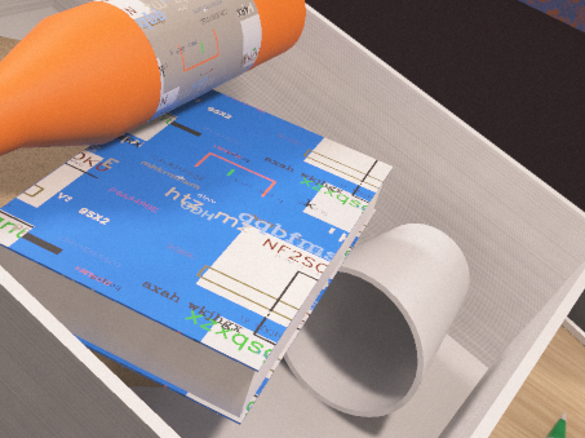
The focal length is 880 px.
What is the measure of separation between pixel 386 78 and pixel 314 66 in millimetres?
48

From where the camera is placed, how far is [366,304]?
1.657ft

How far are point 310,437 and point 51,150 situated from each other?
7.62 inches

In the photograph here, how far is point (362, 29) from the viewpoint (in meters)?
2.636

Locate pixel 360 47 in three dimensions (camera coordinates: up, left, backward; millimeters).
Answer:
(100, -40, -510)

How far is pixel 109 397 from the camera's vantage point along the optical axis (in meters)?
0.260

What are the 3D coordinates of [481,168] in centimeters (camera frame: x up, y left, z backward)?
(2.8, -10.6, -49.4)

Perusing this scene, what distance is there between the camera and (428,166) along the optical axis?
0.511 meters

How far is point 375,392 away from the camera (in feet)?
1.492

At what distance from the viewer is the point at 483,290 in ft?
1.706

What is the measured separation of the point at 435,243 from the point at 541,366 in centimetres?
14.9

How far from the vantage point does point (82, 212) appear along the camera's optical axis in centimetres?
35.5

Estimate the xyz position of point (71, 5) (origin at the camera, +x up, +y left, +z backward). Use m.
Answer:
(0.150, 0.156, -0.615)

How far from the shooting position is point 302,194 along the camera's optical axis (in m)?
0.410

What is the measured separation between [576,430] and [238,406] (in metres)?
0.292

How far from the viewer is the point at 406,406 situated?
0.481 metres
